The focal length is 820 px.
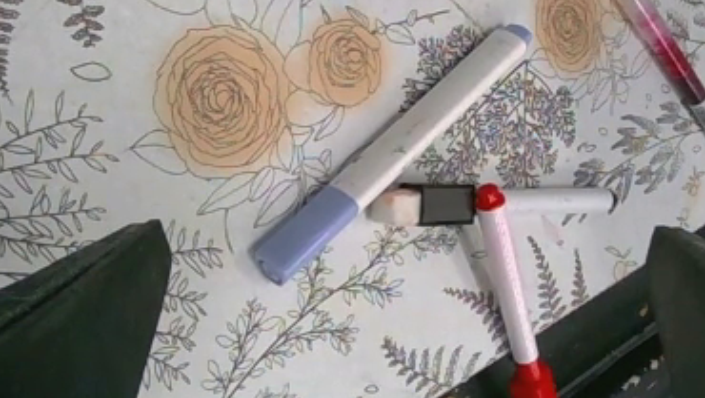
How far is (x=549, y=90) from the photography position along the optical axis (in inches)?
11.70

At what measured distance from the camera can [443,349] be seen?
0.900 ft

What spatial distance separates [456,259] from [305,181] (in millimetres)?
66

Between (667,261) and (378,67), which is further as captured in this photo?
(378,67)

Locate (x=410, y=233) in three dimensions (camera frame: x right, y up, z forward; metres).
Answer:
(0.019, -0.011, 0.262)

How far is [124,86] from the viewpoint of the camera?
0.205 meters

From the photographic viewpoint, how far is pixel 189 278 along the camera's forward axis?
0.219 meters

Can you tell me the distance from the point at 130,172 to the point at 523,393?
0.165 m

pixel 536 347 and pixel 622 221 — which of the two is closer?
pixel 536 347

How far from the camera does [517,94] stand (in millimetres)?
287

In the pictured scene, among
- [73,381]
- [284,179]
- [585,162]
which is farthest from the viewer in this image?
[585,162]

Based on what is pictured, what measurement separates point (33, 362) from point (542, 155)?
0.226m

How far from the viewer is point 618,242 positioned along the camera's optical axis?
1.078ft

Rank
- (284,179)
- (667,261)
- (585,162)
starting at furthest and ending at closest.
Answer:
(585,162), (284,179), (667,261)

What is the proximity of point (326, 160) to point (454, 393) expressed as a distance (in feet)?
0.365

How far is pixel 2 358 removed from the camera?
96 mm

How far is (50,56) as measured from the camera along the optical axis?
0.194 metres

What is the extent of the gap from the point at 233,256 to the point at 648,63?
7.99 inches

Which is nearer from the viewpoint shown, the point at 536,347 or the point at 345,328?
the point at 345,328

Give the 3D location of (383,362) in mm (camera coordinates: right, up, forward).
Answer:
(10, -51, 260)

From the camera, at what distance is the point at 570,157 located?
0.307 meters

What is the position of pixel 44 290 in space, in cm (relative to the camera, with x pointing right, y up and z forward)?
(-4.0, -1.2, 11.2)
